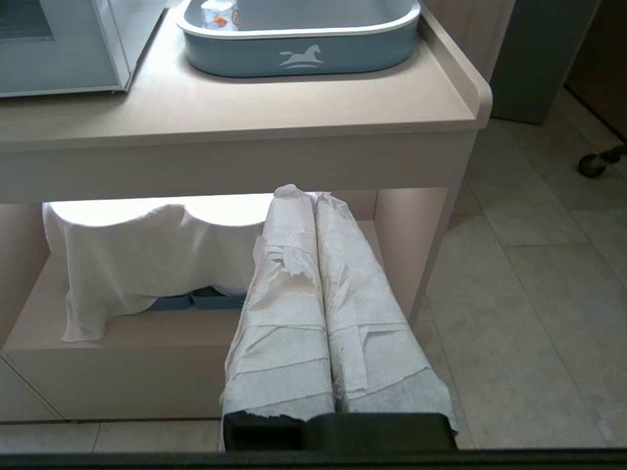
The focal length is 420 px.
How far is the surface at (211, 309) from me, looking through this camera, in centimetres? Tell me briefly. 87.3 cm from the camera.
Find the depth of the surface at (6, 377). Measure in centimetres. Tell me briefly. Depth: 86.1 cm.
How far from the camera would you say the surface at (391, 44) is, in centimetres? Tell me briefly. Depth: 55.6 cm.
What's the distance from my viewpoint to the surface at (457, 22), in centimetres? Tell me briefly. That's 107.4 cm.
